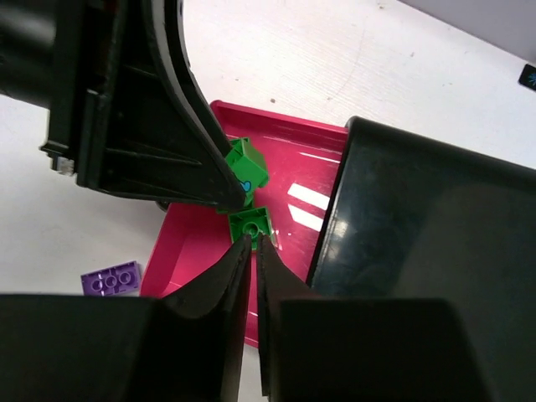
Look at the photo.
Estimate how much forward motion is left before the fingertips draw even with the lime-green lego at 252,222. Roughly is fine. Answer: about 7 centimetres
